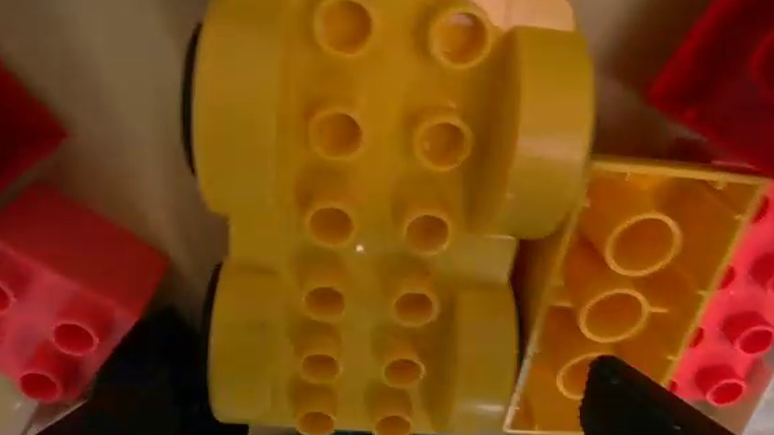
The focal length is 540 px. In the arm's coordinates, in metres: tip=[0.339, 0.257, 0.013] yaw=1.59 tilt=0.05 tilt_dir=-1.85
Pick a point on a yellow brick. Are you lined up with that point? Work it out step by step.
Yellow brick: at (625, 305)
Going straight down, the gripper lands at: (382, 359)
Error right in the picture ≈ 0.046 m
Error up in the picture ≈ 0.010 m
Picture right, in the arm's axes = (cos(yaw), sin(yaw)) = (cos(1.59), sin(1.59)) = (-0.019, 1.000)
Picture up, in the arm's axes = (-sin(yaw), cos(yaw)) = (-1.000, -0.019)
Move = error right × picture right + error up × picture up = 0.046 × (-0.019, 1.000) + 0.010 × (-1.000, -0.019) = (-0.011, 0.046) m
New position = tip + move = (0.339, 0.257) + (-0.011, 0.046) = (0.328, 0.303) m
Distance to move = √((-0.011)² + 0.046²) = 0.047 m
Lined up (within 0.02 m)? 0.047 ≥ 0.02, so no
